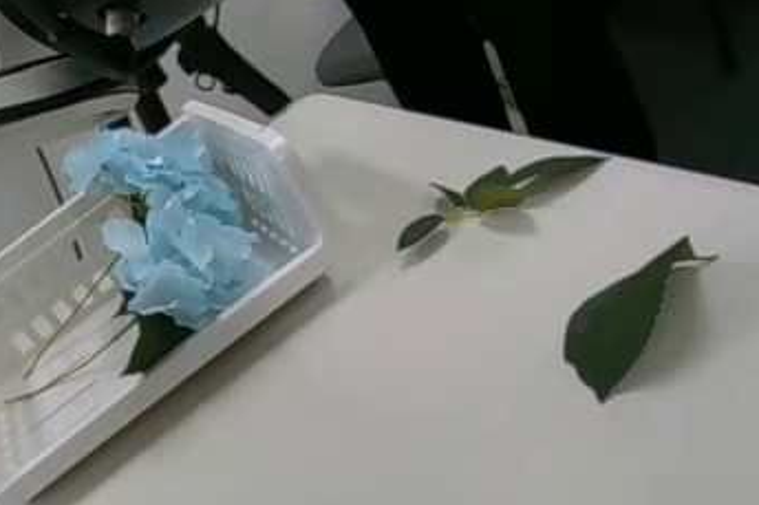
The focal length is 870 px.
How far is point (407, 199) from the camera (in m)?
0.74
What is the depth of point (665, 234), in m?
0.53
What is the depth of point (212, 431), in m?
0.62
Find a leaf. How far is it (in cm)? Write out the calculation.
Pixel: (603, 340)
Endpoints: (578, 373), (678, 241)
Size in pixels = √((678 − 578)² + (373 − 241)²) = 166 px
Actual size ≈ 8.8 cm
Depth = focal length × actual size / size in pixels = 870 × 8.8 / 166 = 46.1 cm
